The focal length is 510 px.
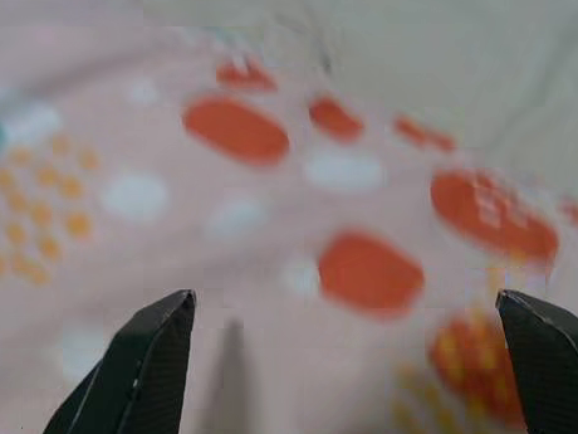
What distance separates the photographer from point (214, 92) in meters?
0.186

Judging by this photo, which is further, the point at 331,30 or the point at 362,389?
the point at 331,30

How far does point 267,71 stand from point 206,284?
97mm

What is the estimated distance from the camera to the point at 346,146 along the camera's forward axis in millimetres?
180

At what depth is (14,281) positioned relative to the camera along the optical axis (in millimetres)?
149

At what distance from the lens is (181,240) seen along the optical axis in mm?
152

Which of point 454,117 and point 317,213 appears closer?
point 317,213

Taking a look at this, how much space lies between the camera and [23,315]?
0.466ft

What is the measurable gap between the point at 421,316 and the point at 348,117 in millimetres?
85

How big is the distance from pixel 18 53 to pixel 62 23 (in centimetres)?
2.7

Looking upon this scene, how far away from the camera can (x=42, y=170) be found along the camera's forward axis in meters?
0.164

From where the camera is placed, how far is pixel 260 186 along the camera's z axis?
16.1cm

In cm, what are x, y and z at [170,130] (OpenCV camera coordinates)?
(-3.9, -2.8, 17.1)

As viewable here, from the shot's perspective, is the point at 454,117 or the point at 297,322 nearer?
the point at 297,322

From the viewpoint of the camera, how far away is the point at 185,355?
0.337ft

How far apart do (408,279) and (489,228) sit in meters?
0.036

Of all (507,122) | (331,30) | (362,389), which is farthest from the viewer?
(331,30)

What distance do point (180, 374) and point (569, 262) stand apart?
0.125 metres

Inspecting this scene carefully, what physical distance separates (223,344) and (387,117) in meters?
0.113

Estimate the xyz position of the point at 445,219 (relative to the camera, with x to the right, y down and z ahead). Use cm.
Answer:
(5.0, 0.1, 16.2)

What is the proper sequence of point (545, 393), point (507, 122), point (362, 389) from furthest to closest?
point (507, 122) > point (362, 389) > point (545, 393)

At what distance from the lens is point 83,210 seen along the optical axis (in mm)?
158

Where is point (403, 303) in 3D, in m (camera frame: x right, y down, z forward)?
(0.033, 0.025, 0.142)
